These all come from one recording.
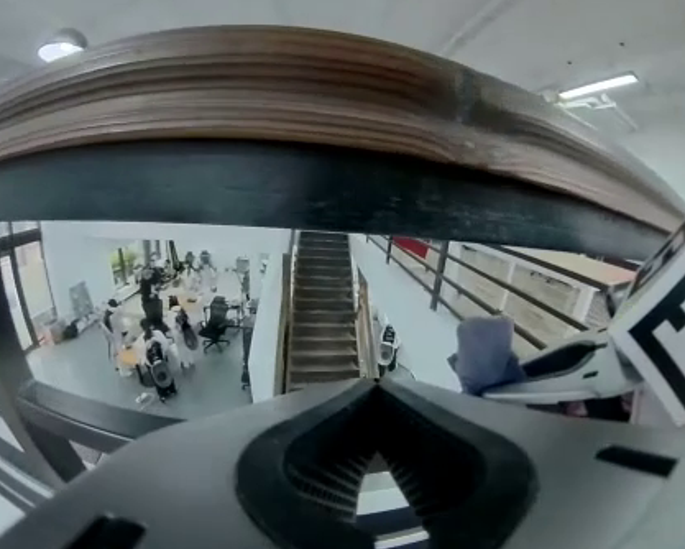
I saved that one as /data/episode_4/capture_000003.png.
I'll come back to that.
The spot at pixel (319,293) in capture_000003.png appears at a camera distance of 522 centimeters.
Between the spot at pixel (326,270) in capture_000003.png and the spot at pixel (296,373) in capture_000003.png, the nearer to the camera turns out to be the spot at pixel (296,373) in capture_000003.png.
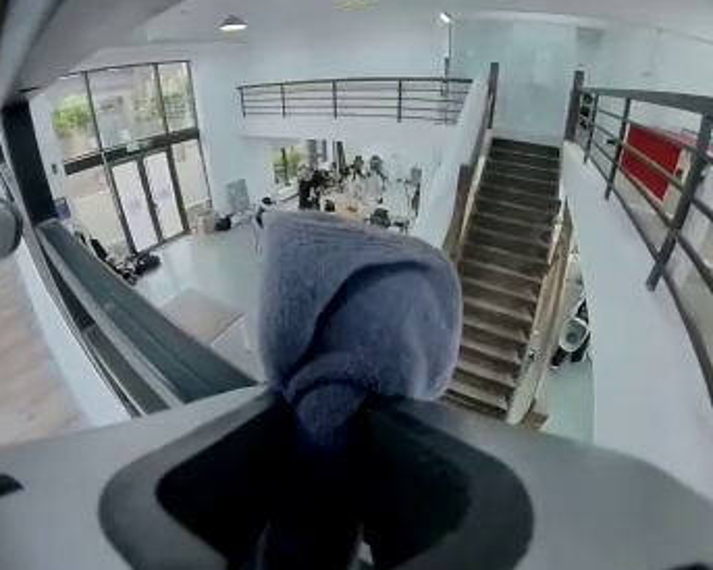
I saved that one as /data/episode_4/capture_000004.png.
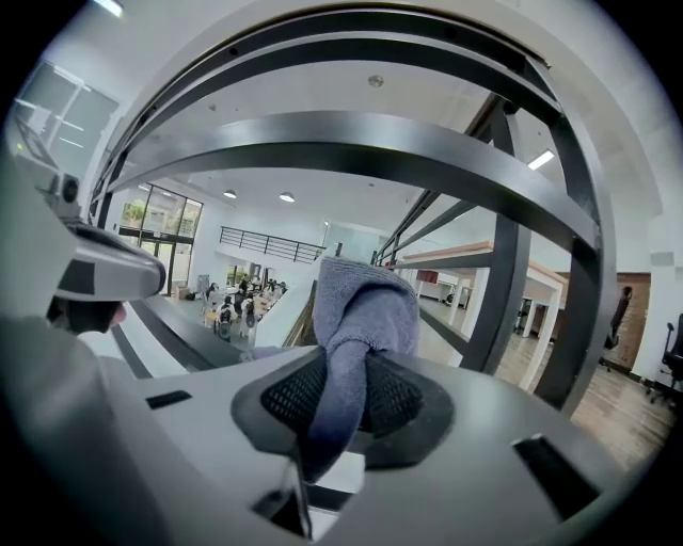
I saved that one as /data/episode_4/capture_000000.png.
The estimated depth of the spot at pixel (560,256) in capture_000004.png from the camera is 376 centimeters.
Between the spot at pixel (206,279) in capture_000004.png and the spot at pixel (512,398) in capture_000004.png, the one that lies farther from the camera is the spot at pixel (206,279) in capture_000004.png.
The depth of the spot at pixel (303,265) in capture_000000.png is 691 centimeters.
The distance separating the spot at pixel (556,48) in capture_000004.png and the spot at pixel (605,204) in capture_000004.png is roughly 537 centimeters.
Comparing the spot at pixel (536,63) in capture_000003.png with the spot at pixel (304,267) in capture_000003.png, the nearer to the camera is the spot at pixel (536,63) in capture_000003.png.
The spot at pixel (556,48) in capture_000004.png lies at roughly 508 centimeters from the camera.
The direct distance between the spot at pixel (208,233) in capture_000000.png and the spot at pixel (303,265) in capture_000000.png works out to 557 centimeters.
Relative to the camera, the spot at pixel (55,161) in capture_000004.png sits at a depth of 455 centimeters.
